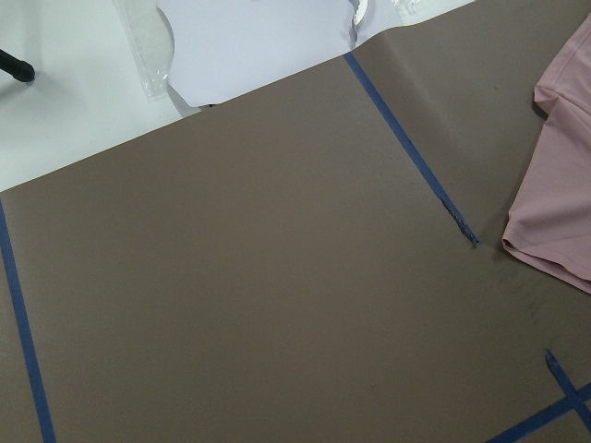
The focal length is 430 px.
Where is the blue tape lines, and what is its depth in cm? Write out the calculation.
Position in the image: (410, 148)
Endpoints: (346, 53), (475, 244)
Span in pixels = sqrt((475 - 346)^2 + (244 - 53)^2) = 230 px
Actual span ≈ 25.1 cm
Distance = focal length * actual span / span in pixels = 430 * 25.1 / 230 = 46.9 cm
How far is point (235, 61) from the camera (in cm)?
60.9
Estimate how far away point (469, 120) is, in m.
0.448
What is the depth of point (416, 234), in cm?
40.5
